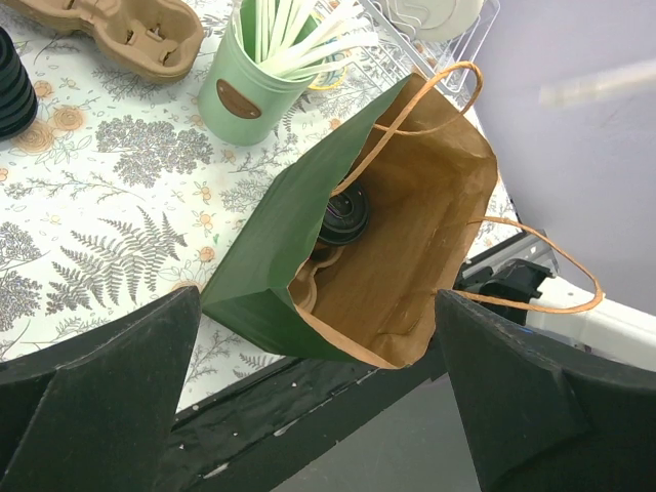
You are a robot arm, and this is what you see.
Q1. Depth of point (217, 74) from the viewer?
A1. 0.433 meters.

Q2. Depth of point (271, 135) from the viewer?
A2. 0.558 meters.

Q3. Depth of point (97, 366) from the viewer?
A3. 0.083 meters.

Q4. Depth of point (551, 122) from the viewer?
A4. 0.720 meters.

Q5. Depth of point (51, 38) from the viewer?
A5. 0.448 meters.

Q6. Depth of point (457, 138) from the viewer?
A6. 0.356 meters.

